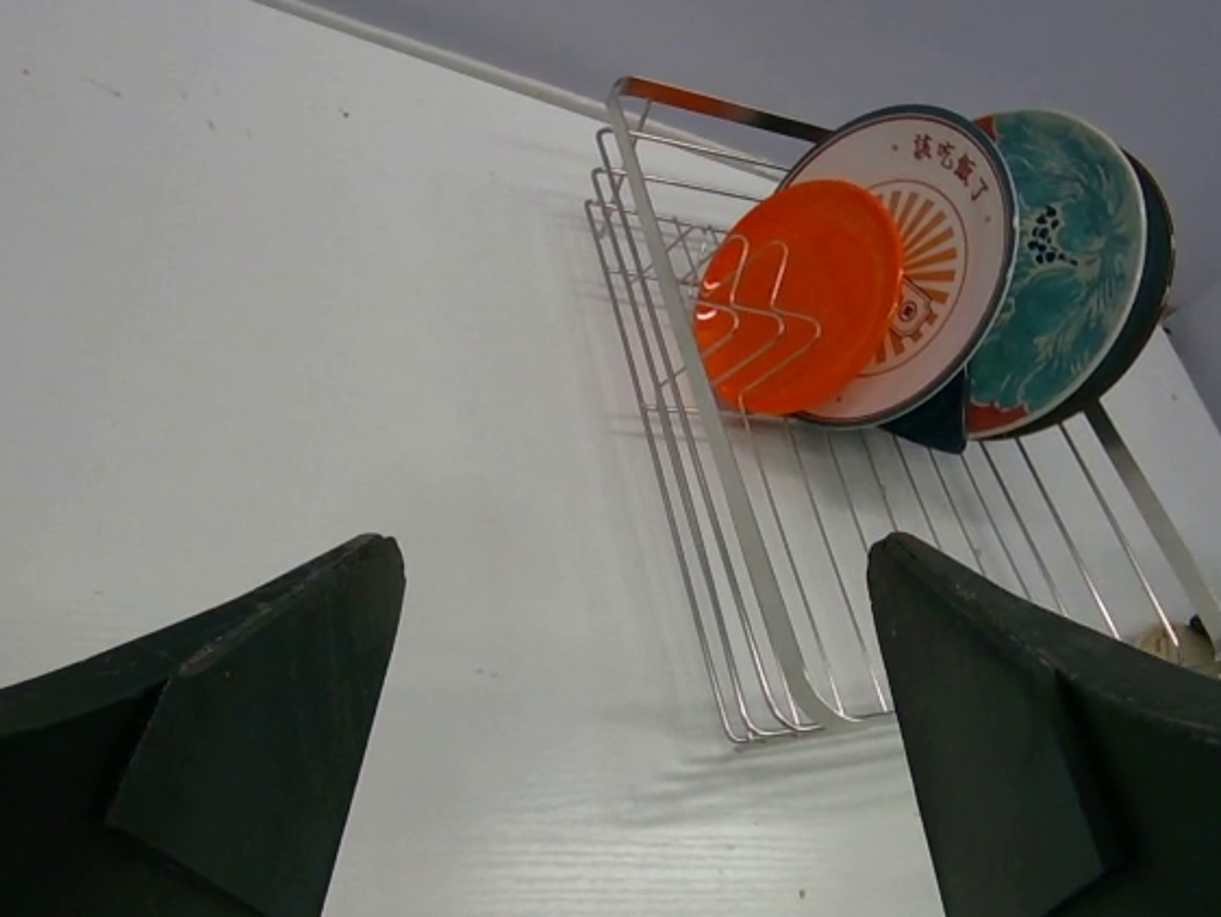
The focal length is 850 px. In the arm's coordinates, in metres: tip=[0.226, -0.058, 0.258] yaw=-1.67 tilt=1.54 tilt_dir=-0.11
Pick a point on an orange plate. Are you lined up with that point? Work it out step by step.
Orange plate: at (800, 285)
Going straight down, the gripper lands at: (387, 852)
Gap right in the picture: about 0.172 m
Gap up in the picture: about 0.321 m
Picture right, in the arm's axes = (cos(yaw), sin(yaw)) = (cos(-1.67), sin(-1.67)) = (-0.099, -0.995)
Picture up, in the arm's axes = (-sin(yaw), cos(yaw)) = (0.995, -0.099)
Move = gap right * picture right + gap up * picture up = 0.172 * (-0.099, -0.995) + 0.321 * (0.995, -0.099) = (0.302, -0.203) m
New position = tip + move = (0.226, -0.058) + (0.302, -0.203) = (0.528, -0.261) m
Length of the move = sqrt(0.302^2 + (-0.203)^2) = 0.364 m
Lined up (within 0.02 m)? 0.364 >= 0.02, so no
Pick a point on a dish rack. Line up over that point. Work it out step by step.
Dish rack: at (776, 503)
Going straight down, the gripper lands at: (387, 852)
Gap right in the picture: about 0.196 m
Gap up in the picture: about 0.220 m
Picture right, in the arm's axes = (cos(yaw), sin(yaw)) = (cos(-1.67), sin(-1.67)) = (-0.099, -0.995)
Picture up, in the arm's axes = (-sin(yaw), cos(yaw)) = (0.995, -0.099)
Move = gap right * picture right + gap up * picture up = 0.196 * (-0.099, -0.995) + 0.220 * (0.995, -0.099) = (0.199, -0.217) m
New position = tip + move = (0.226, -0.058) + (0.199, -0.217) = (0.425, -0.275) m
Length of the move = sqrt(0.199^2 + (-0.217)^2) = 0.294 m
Already lined up (within 0.02 m)? 0.294 >= 0.02, so no
